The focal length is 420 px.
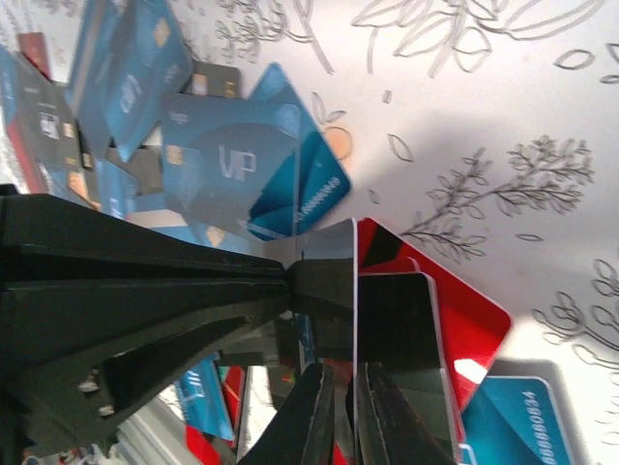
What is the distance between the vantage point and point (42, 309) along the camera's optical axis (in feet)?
0.336

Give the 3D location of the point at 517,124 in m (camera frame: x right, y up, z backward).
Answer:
(0.049, 0.025, -0.094)

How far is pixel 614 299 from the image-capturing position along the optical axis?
0.088 metres

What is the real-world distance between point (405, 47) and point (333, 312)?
7.5 centimetres

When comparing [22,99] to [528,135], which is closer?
[528,135]

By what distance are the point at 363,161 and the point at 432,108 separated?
0.028 m

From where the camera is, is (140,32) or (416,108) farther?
(140,32)

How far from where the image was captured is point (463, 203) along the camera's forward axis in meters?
0.108

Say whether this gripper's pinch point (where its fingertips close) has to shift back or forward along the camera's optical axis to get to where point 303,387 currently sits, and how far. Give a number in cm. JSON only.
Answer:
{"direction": "back", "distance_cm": 1.7}

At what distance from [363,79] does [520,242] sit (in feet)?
0.209

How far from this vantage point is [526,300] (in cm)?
10.2

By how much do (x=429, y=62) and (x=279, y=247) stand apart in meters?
0.085

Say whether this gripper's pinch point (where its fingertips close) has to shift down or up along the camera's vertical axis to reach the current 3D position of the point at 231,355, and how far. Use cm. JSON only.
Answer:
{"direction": "down", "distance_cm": 2.4}

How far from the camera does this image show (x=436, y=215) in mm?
114

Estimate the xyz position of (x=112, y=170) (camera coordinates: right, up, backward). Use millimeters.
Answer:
(-113, 36, -250)

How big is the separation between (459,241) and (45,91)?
12.00 inches

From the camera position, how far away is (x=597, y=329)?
91 millimetres

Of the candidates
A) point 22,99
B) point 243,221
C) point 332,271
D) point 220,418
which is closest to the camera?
point 332,271

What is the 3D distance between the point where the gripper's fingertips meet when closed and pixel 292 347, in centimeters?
5.9

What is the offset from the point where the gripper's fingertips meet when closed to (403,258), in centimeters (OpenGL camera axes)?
(1.9, 2.7, -2.7)

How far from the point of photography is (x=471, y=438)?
11.5 centimetres

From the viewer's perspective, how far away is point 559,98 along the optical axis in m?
0.087

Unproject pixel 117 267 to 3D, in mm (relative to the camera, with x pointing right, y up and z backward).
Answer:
(-55, -10, -123)

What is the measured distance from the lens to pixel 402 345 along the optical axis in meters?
0.118

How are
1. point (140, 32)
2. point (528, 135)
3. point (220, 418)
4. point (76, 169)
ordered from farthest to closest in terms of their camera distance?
point (76, 169) > point (220, 418) > point (140, 32) > point (528, 135)

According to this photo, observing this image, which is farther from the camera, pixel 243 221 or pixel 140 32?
pixel 140 32

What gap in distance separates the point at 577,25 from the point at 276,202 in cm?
10.6
